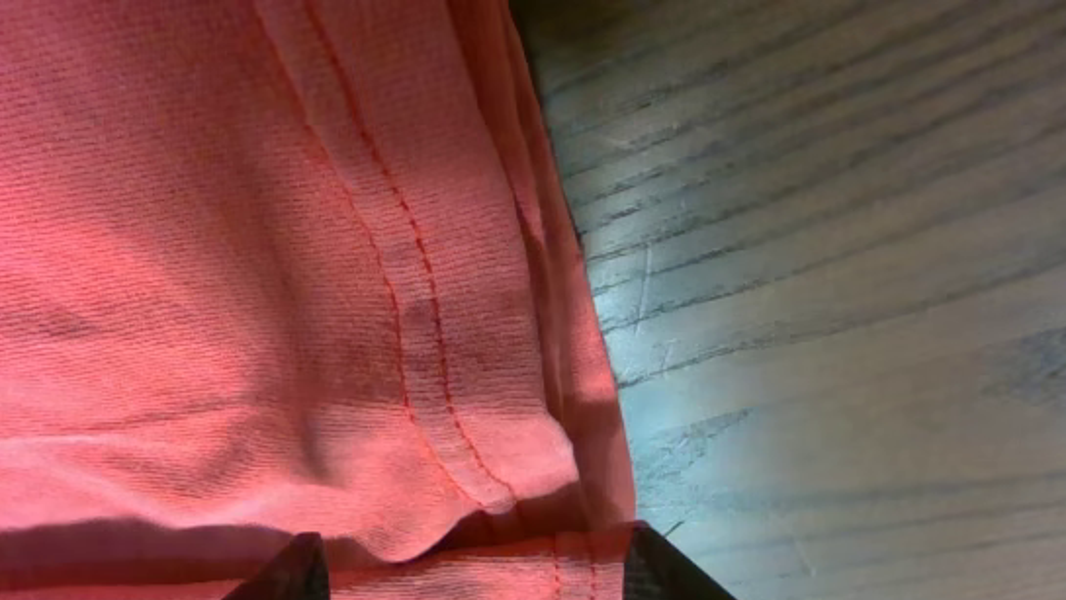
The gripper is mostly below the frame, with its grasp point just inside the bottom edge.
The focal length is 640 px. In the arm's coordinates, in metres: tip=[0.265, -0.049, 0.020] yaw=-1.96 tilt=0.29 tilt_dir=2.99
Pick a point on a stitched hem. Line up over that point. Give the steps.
Stitched hem: pixel (421, 352)
Going straight down, the gripper lands at: (463, 476)
Offset right in the picture ≈ -0.007 m
Offset up in the picture ≈ 0.026 m
Picture right, in the arm's axes = (cos(yaw), sin(yaw)) = (cos(-1.96), sin(-1.96)) = (-0.379, -0.925)
Picture up, in the arm's axes = (-sin(yaw), cos(yaw)) = (0.925, -0.379)
Move = offset right · picture right + offset up · picture up = -0.007 · (-0.379, -0.925) + 0.026 · (0.925, -0.379) = (0.027, -0.003) m
Goal = tip + move = (0.265, -0.049) + (0.027, -0.003) = (0.292, -0.052) m
Length of the move = √(0.027² + (-0.003)²) = 0.027 m
Lined up to begin with (within 0.02 m)? 0.027 ≥ 0.02, so no
